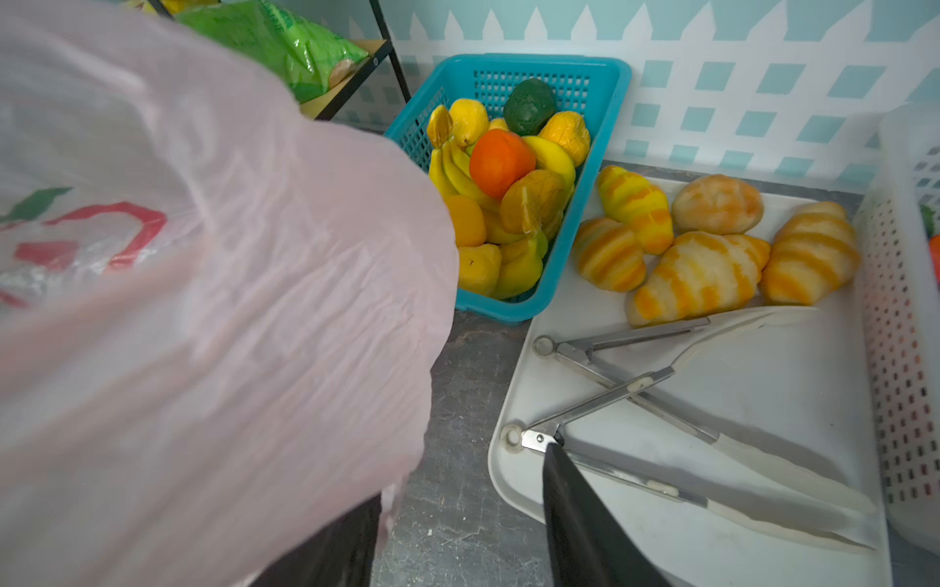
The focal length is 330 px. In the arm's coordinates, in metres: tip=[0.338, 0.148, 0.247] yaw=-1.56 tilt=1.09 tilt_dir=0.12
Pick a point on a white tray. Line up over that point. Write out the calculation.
White tray: pixel (763, 406)
Where the gripper would land: (511, 505)
Offset right in the image ≈ 0.219 m
Offset up in the image ≈ 0.062 m
Image right, in the arm's axes = (cos(yaw), sin(yaw)) = (cos(-1.56), sin(-1.56)) = (0.011, -1.000)
Image up, in the arm's axes = (-sin(yaw), cos(yaw)) = (1.000, 0.011)
Move = offset right × image right + offset up × image up = 0.219 × (0.011, -1.000) + 0.062 × (1.000, 0.011) = (0.064, -0.218) m
New position = tip + move = (0.338, 0.148) + (0.064, -0.218) = (0.402, -0.070) m
Distance to move = √(0.064² + (-0.218)²) = 0.227 m
Lined up already (within 0.02 m)? 0.227 ≥ 0.02, so no
